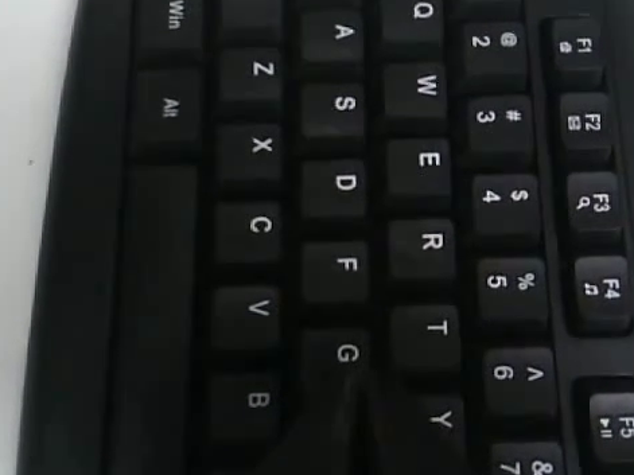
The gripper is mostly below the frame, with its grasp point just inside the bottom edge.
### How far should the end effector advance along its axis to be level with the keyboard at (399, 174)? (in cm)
About 4.6 cm along the axis.

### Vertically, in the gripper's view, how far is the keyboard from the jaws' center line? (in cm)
4.1 cm up in the tool frame.

